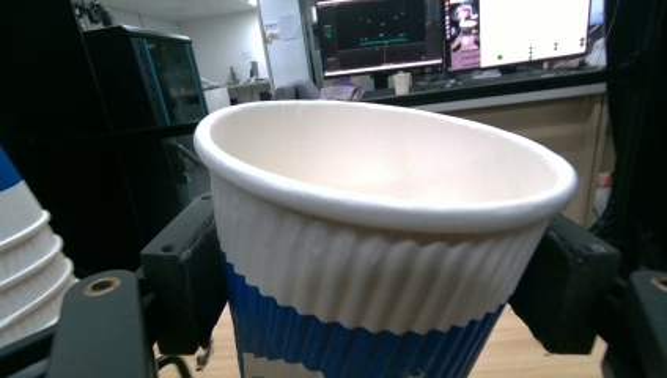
Work out how far point x=175, y=240 is from the camera's viewpoint. I need it in centimeters. Spell it out.
Seven centimetres.
what is the distance from camera to point x=493, y=52 minus the distance to the dark equipment cabinet at x=145, y=90
I need it in centimeters. Spell it out.
Thirty-three centimetres.
Estimate the true distance between the dark equipment cabinet at x=145, y=90 and point x=460, y=191. I need it in centimeters. Spell it out.
One hundred forty-seven centimetres.
Any idea how far point x=175, y=240 is from point x=493, y=52 in centimeters? Spell it out.
One hundred eighty-eight centimetres.
